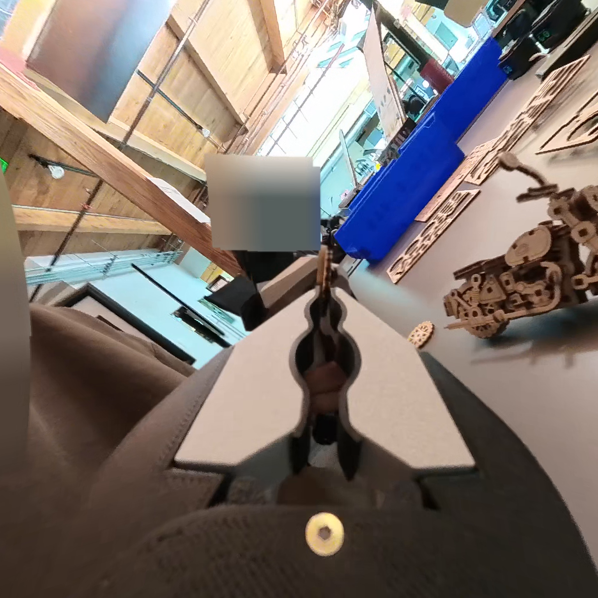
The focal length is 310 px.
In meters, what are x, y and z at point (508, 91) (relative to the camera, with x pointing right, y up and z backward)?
(0.464, 0.450, -0.671)

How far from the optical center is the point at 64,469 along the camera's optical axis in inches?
8.43

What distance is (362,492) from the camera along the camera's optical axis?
201 millimetres

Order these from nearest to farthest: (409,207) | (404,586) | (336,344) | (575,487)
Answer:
(404,586) < (575,487) < (336,344) < (409,207)

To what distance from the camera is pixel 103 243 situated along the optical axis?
17.089 feet

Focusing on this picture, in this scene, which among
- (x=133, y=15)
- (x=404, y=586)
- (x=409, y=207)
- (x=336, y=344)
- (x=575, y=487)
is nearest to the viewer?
(x=404, y=586)

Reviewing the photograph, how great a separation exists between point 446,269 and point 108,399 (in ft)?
1.15

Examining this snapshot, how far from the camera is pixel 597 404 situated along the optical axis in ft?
0.38

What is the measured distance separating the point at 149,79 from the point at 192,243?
9.806ft

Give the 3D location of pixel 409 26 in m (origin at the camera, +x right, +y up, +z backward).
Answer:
(1.776, 4.205, -4.993)

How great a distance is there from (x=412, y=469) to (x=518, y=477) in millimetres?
21

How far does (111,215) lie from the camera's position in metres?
5.00

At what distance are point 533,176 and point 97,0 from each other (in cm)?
288.3

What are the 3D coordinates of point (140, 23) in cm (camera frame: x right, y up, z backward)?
(-92.6, 165.5, -211.3)

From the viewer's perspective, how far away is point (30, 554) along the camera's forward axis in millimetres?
165

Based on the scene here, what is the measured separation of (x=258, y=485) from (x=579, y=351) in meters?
0.16

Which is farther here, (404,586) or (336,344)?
(336,344)

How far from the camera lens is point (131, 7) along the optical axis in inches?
82.56

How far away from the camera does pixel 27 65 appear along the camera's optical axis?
218.6cm

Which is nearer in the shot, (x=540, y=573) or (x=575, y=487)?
(x=540, y=573)

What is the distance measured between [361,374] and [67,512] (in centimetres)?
21.1

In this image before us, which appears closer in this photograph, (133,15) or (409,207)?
(409,207)

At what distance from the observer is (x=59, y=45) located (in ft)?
7.07
